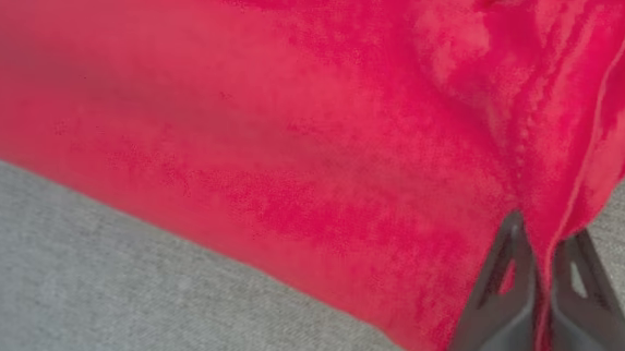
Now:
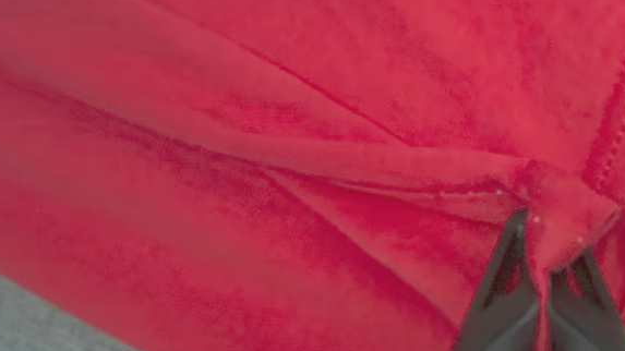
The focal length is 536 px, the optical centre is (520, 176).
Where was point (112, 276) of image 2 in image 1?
[163, 188]
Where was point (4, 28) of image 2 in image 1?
out of view
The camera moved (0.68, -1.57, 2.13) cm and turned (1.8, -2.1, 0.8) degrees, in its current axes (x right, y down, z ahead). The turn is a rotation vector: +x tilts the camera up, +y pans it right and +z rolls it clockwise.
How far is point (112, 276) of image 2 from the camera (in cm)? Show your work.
Match in image 1: (163, 188)
Lens distortion: too large to triangulate
Depth ≈ 13.3 cm
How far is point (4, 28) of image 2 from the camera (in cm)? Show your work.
Match in image 1: out of view, so can't triangulate
Depth ≈ 13.7 cm
